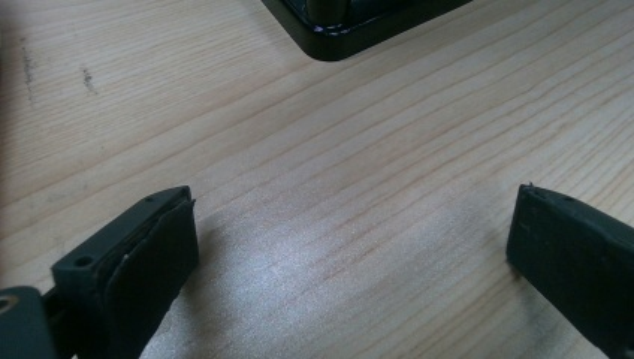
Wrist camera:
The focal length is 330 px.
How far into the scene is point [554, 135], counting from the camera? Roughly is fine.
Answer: Approx. 115 millimeters.
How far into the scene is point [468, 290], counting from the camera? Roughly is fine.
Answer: Approx. 92 millimeters.
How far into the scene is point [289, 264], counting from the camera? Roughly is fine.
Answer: Approx. 97 millimeters.
